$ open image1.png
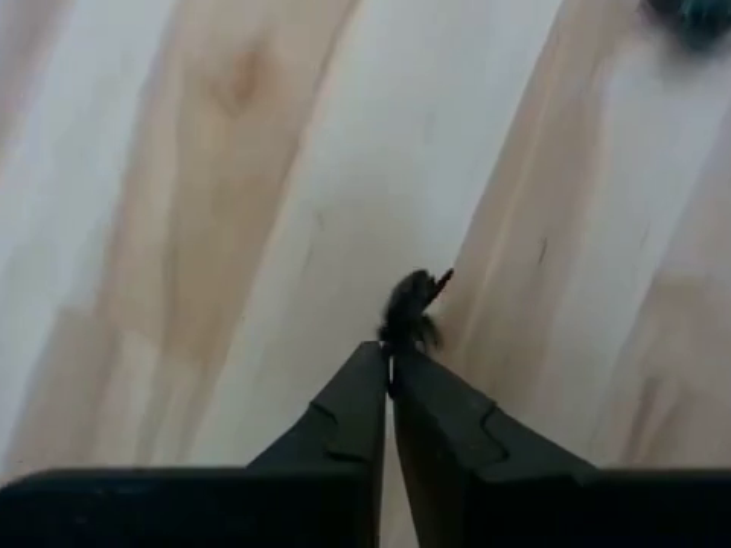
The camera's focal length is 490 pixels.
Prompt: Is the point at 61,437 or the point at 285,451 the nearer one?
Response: the point at 285,451

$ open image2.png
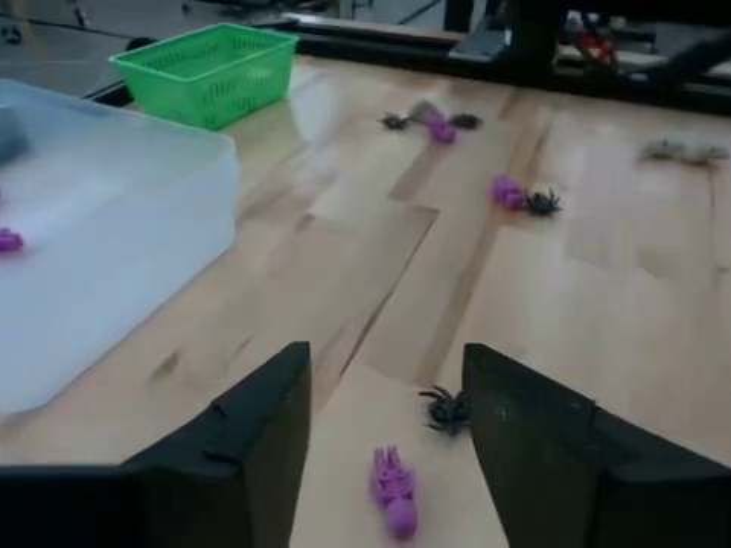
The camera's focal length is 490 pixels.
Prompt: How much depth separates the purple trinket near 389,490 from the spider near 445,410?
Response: approx. 1.5 inches

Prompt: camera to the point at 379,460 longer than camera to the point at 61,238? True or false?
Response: false

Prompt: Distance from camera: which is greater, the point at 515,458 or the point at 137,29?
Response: the point at 137,29

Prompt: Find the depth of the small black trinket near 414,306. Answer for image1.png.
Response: approx. 4.7 inches

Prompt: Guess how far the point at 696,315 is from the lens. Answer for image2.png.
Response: approx. 11.2 inches

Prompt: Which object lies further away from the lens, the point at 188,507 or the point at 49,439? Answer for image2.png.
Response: the point at 49,439

